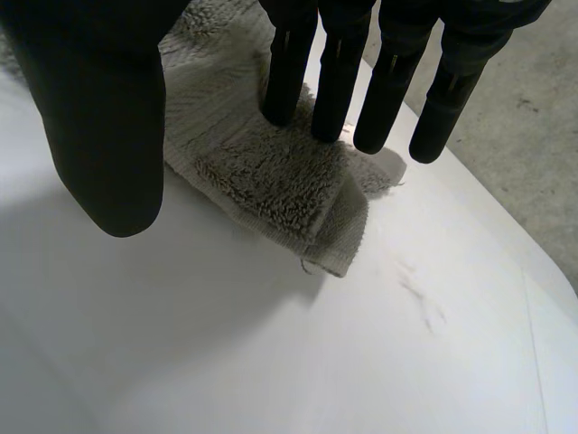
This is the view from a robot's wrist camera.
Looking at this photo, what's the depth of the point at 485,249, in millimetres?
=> about 336 millimetres
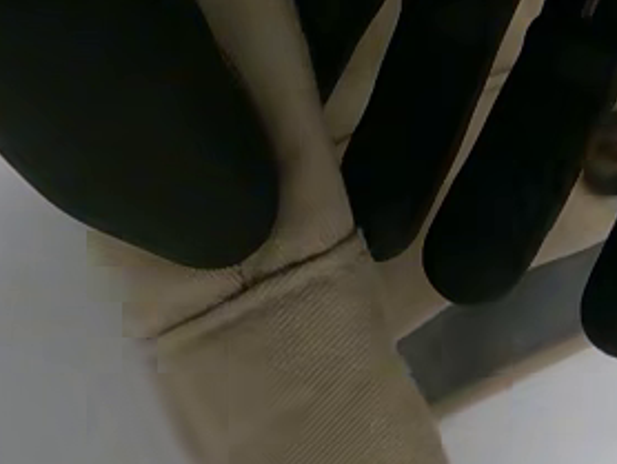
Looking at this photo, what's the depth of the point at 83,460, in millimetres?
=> about 175 millimetres
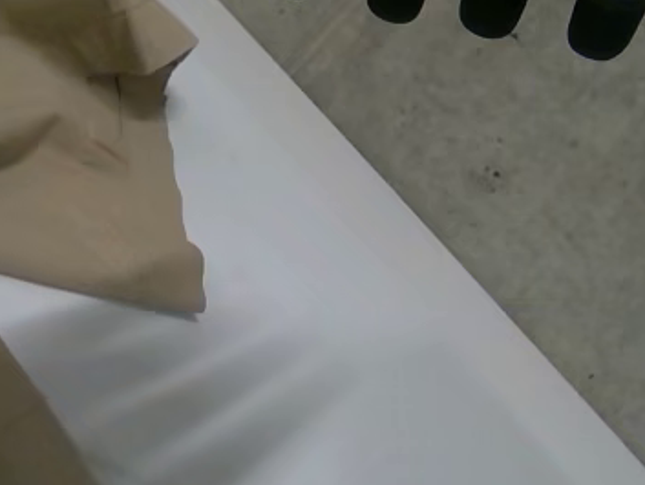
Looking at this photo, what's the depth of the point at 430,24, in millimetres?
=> about 662 millimetres
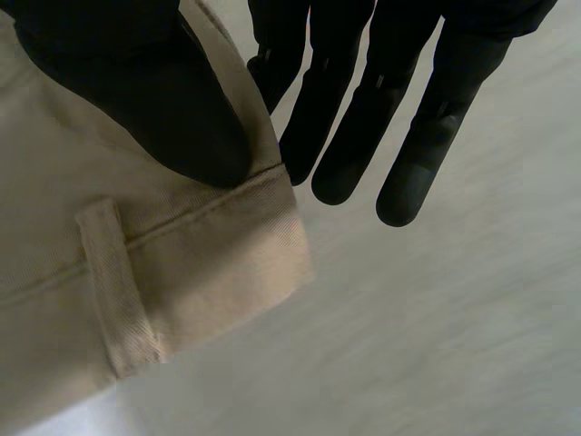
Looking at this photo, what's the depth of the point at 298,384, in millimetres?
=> about 517 millimetres
